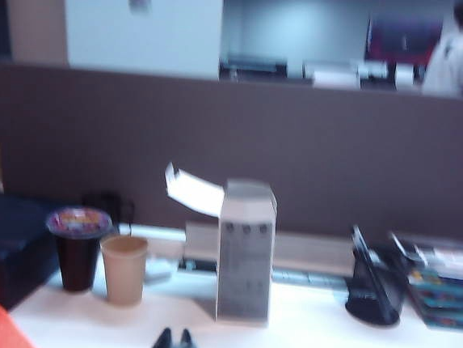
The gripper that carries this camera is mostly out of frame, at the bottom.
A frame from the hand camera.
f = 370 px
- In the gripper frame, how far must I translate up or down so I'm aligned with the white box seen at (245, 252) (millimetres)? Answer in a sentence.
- The up/down offset of the white box seen at (245, 252) from the tool axis, in the gripper frame, is 240 millimetres down.
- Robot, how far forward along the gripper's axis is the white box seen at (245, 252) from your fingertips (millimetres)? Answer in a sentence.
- The fingertips would come level with the white box seen at (245, 252) after a forward move of 348 millimetres.
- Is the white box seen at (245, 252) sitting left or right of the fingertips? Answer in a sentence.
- The side of the gripper that the white box seen at (245, 252) is on is the right.
